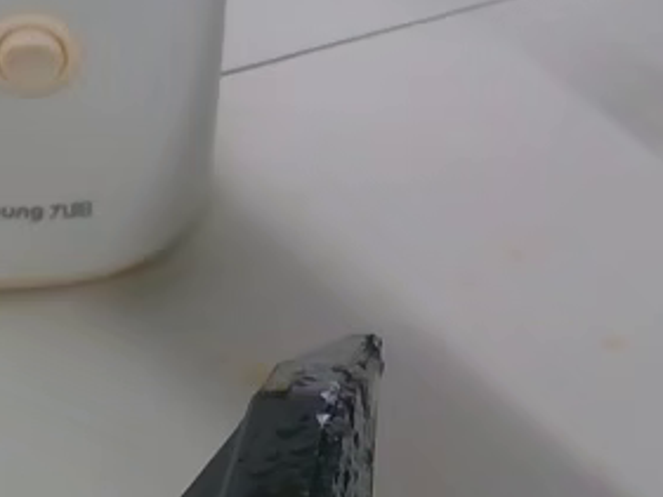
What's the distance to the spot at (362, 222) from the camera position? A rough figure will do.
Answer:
35 centimetres
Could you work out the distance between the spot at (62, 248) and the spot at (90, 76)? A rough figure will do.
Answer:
6 centimetres
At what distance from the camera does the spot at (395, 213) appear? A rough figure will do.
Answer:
36 centimetres
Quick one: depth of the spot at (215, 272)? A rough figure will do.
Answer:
31 centimetres
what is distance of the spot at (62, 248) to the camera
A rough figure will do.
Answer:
29 centimetres
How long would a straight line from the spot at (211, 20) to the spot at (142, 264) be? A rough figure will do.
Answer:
8 centimetres
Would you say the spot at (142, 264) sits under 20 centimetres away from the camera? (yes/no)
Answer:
no
